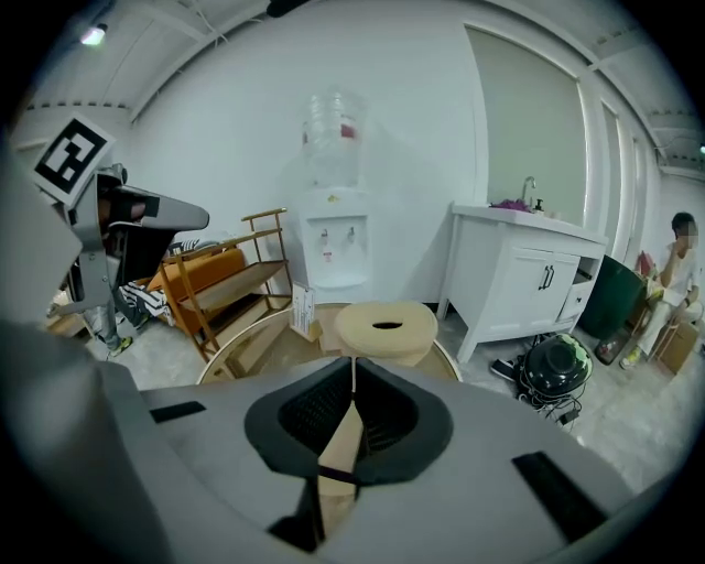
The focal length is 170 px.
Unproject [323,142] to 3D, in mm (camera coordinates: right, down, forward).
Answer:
(-120, -546, 570)

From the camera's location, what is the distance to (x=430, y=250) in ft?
3.35

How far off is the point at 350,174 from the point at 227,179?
110.3 cm

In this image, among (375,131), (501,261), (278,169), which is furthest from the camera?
(278,169)

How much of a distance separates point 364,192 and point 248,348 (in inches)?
26.68

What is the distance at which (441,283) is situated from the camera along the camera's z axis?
3.584 feet

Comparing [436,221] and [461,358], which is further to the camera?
[436,221]

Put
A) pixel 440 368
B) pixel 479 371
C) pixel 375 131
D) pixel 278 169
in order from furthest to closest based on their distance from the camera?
pixel 278 169 → pixel 375 131 → pixel 479 371 → pixel 440 368

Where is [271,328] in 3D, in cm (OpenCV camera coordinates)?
(-26.4, 17.1, 50.0)

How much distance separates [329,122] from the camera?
53.5 centimetres

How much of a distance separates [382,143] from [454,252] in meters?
0.78

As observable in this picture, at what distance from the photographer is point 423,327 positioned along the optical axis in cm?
31.7

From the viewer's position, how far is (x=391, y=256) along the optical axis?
107.6 cm

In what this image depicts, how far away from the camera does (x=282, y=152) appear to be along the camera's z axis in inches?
36.06

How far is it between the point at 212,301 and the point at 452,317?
147.2 centimetres

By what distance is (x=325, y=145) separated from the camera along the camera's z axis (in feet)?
1.89

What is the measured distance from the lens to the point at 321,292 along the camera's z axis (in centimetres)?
74.7

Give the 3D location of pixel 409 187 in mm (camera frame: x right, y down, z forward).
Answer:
(335, -525, 895)

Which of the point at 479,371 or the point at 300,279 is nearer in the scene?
the point at 479,371

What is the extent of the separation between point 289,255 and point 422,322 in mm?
1101

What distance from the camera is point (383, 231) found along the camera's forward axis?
1.02m

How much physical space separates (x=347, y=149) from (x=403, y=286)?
35.51 inches
